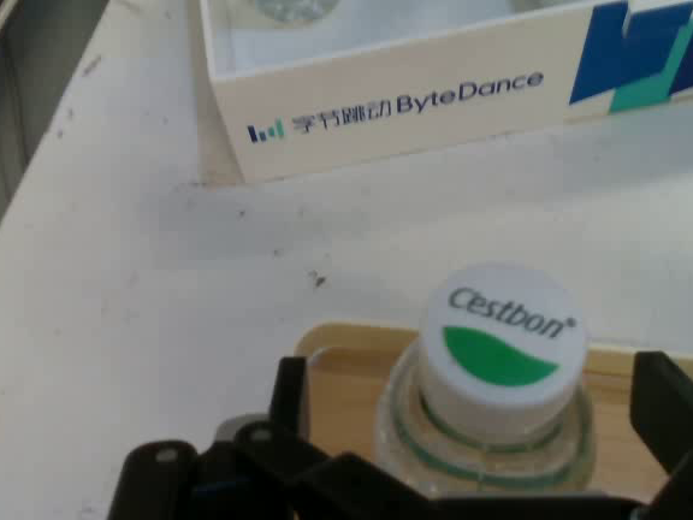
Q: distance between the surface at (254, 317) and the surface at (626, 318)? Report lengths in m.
Approximately 0.175 m
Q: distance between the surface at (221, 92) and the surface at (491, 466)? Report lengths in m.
Approximately 0.237 m
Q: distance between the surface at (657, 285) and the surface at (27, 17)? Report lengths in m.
Approximately 0.635 m
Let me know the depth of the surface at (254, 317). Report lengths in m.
Approximately 0.360 m
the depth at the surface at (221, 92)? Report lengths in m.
Approximately 0.338 m
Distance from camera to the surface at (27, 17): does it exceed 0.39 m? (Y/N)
Y
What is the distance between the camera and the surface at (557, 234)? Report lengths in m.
Approximately 0.365 m
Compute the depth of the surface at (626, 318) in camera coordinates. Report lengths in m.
Approximately 0.340 m
